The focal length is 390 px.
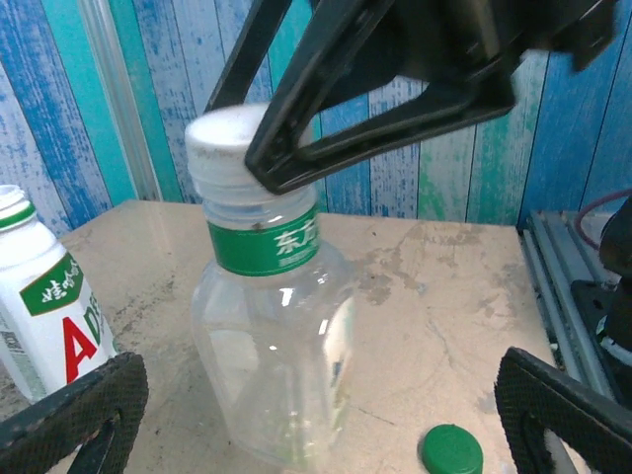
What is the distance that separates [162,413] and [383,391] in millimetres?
186

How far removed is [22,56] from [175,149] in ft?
0.882

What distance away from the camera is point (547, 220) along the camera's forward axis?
1.892 ft

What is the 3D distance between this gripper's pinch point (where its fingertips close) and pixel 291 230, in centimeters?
4.8

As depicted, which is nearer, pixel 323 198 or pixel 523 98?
pixel 523 98

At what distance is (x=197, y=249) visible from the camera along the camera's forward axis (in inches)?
22.37

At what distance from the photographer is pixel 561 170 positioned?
0.569 metres

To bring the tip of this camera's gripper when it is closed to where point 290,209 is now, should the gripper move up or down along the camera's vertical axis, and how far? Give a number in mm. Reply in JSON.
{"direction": "up", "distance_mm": 42}

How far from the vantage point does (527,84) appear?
0.529 meters

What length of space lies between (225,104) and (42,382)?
243mm

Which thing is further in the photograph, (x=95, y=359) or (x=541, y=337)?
(x=541, y=337)

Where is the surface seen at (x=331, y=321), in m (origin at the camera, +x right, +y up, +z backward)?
(0.005, -0.031, -0.142)

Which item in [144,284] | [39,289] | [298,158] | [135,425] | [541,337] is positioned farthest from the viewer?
[144,284]

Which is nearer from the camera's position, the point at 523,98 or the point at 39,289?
the point at 39,289

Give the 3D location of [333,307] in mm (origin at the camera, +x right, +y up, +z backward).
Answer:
(6, -26, -143)

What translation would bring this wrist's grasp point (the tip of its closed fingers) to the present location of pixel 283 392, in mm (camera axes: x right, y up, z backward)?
(-14, -29, -59)

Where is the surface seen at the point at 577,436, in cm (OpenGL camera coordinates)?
(4.4, -3.4, -6.5)

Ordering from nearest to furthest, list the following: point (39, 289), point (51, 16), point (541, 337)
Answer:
point (39, 289) → point (541, 337) → point (51, 16)

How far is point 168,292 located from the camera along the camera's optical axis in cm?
47.4

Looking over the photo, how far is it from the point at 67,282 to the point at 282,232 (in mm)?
200

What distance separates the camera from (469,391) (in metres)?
0.318

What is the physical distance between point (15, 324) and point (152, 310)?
0.214 metres

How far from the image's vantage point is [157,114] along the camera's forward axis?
74.0 centimetres

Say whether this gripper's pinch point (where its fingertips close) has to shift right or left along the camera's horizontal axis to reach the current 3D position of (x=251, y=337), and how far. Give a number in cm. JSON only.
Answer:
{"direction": "left", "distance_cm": 2.5}

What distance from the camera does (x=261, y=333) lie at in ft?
0.460

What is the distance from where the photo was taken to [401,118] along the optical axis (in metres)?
0.116

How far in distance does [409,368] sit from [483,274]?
0.607ft
